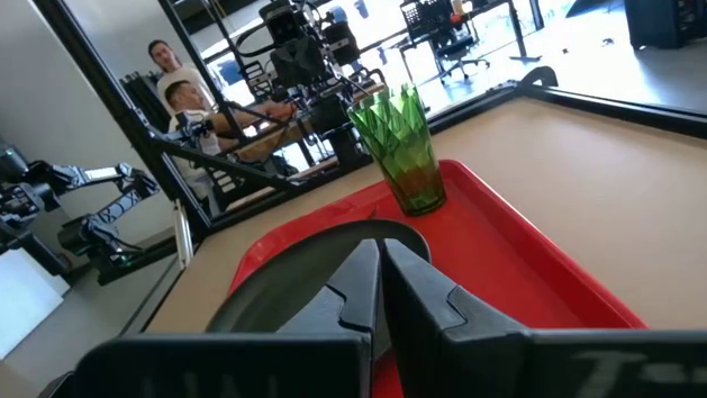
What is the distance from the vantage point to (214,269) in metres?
0.675

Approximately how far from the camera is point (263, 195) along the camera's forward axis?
0.904 m

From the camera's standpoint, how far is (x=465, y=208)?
45.6cm

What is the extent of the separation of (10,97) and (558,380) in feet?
16.609

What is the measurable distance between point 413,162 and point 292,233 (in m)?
0.235

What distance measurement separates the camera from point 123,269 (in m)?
0.901

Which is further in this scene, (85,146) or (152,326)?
(85,146)

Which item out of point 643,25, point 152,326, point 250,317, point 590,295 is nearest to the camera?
point 590,295

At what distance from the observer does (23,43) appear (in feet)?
11.422

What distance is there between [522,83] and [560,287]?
1.966ft

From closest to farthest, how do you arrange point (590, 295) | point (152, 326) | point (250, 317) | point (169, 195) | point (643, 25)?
point (590, 295)
point (250, 317)
point (152, 326)
point (169, 195)
point (643, 25)

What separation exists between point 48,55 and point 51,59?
35 mm

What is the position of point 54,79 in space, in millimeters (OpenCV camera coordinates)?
(-2991, -1197, 3606)

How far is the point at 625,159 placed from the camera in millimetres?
415

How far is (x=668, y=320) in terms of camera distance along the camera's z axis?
24.2 centimetres

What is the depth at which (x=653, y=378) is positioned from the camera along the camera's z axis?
0.119 feet

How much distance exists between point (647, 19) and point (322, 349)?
495.1 centimetres

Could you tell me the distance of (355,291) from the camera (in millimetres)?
73

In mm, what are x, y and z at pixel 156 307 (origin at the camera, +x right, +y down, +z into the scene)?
(-352, 194, 649)

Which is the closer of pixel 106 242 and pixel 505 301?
pixel 505 301

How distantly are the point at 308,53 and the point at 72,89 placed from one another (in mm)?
4261

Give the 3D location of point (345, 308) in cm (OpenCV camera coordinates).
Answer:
(-0.1, 2.0, 6.6)
